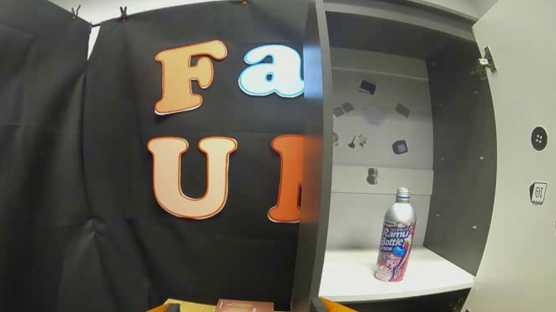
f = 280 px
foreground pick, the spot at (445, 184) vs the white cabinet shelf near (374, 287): white cabinet shelf near (374, 287)
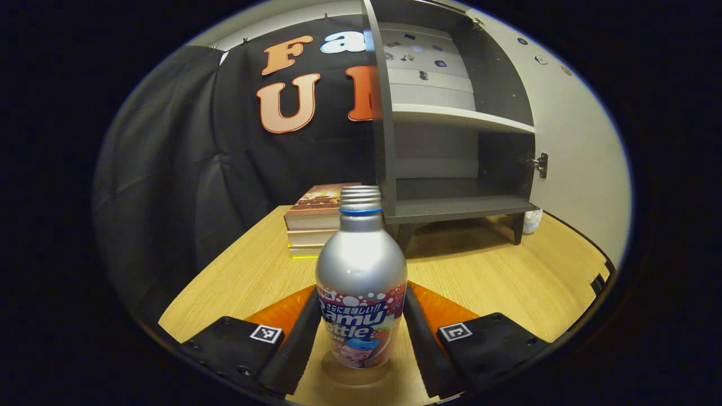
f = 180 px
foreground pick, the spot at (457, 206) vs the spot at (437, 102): spot at (457, 206)
